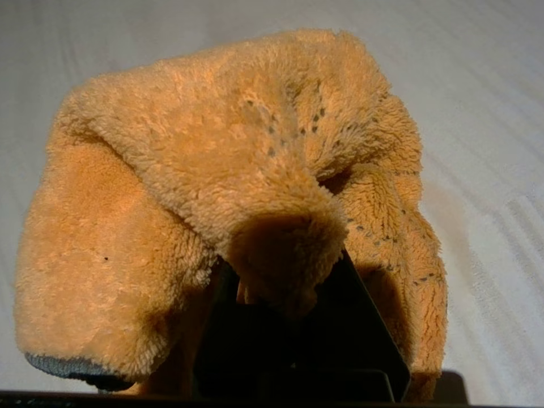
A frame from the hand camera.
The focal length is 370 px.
true distance the spot at column 437, row 222 to the spot at column 321, row 256:
9.0cm
true distance the spot at column 457, row 224 to the spot at column 259, row 255:
10.5cm
true distance the spot at column 513, row 163 to the spot at column 317, row 210:
12.1cm
depth separation the spot at column 259, row 255 to the spot at column 457, row 224:
7.2cm
distance from camera to the spot at column 513, row 163:
15.9cm
the spot at column 437, row 222 rearward offset from the spot at column 317, row 210:
7.2cm
viewer distance to the spot at column 136, row 29:
18.9cm
depth of the spot at column 321, row 256:
8.1cm
